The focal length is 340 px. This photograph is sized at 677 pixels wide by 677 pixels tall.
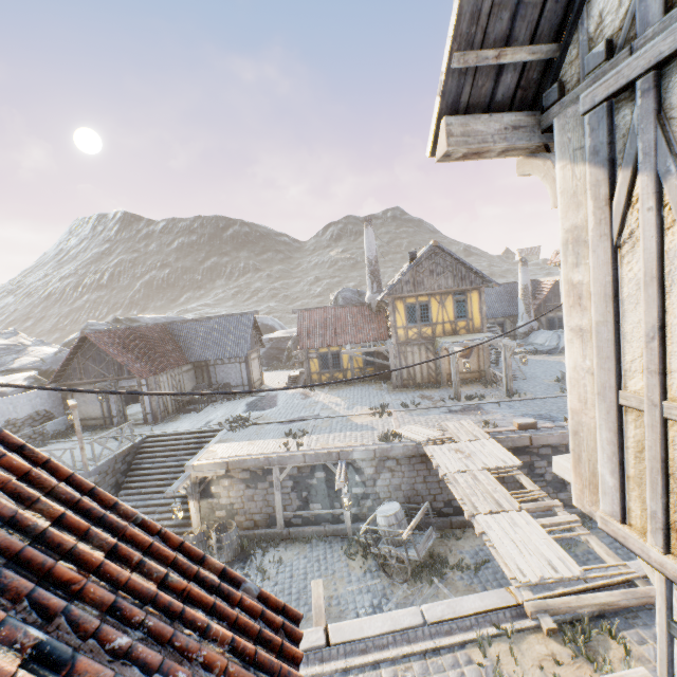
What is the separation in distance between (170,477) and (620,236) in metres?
18.9

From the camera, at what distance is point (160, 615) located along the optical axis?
2387mm

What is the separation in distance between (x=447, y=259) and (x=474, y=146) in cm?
1914

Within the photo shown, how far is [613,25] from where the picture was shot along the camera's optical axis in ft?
6.86

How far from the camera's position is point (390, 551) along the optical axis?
11.1 m

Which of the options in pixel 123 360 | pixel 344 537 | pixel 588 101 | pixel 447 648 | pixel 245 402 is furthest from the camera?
pixel 245 402

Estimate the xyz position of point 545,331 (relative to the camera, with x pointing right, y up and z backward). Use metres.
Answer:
(17.82, 0.59, -29.17)

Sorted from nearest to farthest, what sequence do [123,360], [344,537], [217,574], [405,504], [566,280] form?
[566,280]
[217,574]
[405,504]
[344,537]
[123,360]

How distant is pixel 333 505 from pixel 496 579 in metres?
6.07

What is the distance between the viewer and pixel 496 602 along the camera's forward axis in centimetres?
618

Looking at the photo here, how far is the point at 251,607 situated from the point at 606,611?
21.9 feet

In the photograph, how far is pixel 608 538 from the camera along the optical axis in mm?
11781

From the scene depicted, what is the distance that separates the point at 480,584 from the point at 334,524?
5542 millimetres

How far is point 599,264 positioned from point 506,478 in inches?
529

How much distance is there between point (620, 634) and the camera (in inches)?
212

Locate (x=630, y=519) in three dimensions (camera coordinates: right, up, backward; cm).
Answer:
(196, -122, -227)

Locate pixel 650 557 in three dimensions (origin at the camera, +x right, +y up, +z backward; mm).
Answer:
(1941, -1368, -2109)

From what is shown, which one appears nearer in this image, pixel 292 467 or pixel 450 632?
pixel 450 632

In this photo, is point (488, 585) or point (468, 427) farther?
point (468, 427)

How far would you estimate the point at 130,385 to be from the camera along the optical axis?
20.3 m

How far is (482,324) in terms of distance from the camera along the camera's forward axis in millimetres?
21141

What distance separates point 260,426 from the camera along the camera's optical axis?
17.8m

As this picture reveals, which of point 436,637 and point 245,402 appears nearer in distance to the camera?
point 436,637
